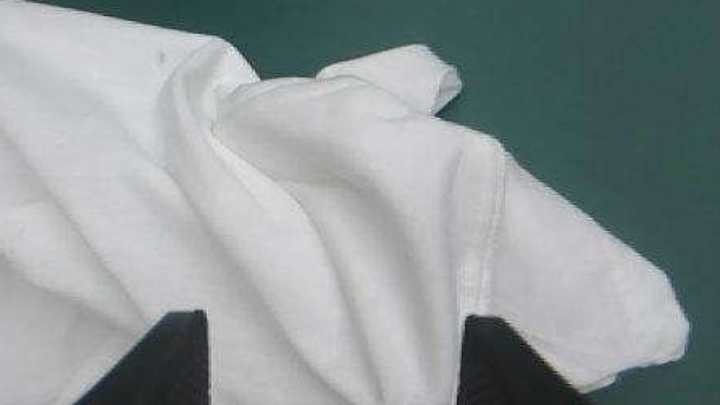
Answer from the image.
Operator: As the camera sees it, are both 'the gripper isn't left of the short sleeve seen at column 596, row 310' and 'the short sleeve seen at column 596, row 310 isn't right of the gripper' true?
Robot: no
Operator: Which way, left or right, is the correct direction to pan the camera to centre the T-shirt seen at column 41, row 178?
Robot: left
